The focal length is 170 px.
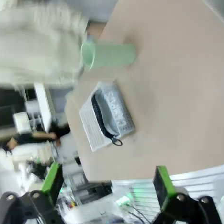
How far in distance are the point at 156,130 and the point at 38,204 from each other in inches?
18.00

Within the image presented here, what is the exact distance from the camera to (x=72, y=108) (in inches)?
40.69

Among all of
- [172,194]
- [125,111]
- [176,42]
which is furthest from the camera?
[125,111]

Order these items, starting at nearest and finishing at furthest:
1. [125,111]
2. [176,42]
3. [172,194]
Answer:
[172,194] → [176,42] → [125,111]

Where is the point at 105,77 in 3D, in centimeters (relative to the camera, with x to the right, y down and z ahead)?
(-2.4, -13.4, 67.4)

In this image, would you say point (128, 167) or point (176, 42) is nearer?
point (176, 42)

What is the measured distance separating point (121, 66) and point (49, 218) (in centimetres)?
54.7

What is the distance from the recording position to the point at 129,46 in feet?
1.614

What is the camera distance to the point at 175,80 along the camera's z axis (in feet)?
1.370

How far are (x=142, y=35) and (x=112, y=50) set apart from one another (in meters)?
0.111

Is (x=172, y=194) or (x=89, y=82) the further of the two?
(x=89, y=82)

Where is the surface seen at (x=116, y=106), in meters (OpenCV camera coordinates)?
(0.017, -0.019, 0.566)

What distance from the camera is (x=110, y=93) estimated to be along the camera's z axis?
0.578m

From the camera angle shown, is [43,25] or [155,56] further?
[43,25]

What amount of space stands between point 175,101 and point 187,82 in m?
0.060

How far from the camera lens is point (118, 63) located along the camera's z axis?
0.486 m

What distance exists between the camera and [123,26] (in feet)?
1.726

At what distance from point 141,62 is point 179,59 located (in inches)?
5.18

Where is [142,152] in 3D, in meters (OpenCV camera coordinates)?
(0.105, 0.133, 0.570)

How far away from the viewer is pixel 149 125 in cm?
52.5

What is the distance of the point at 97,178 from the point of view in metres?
0.921

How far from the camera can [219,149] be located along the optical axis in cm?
34.4

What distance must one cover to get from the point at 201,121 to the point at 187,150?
0.090 metres
